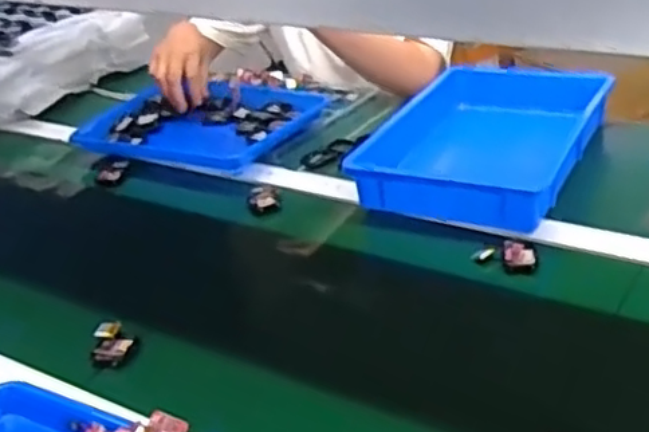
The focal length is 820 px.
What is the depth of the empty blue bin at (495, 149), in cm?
107.3
